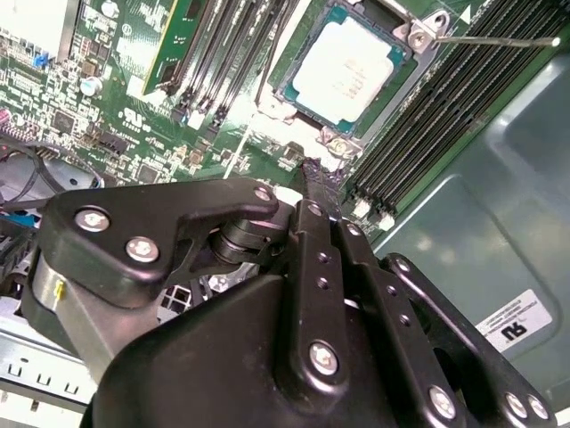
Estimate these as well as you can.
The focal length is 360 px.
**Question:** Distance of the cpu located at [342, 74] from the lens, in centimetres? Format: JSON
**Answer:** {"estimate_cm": 18.8}

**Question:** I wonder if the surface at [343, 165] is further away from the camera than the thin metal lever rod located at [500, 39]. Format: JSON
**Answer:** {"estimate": true}

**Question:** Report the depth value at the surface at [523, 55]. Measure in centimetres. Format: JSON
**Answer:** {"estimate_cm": 18.3}

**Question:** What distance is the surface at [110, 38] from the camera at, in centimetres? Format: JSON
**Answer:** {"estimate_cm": 19.1}

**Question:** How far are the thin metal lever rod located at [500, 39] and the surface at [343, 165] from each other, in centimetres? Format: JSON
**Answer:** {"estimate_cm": 10.4}

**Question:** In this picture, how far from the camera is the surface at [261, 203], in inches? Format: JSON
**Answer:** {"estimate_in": 4.3}

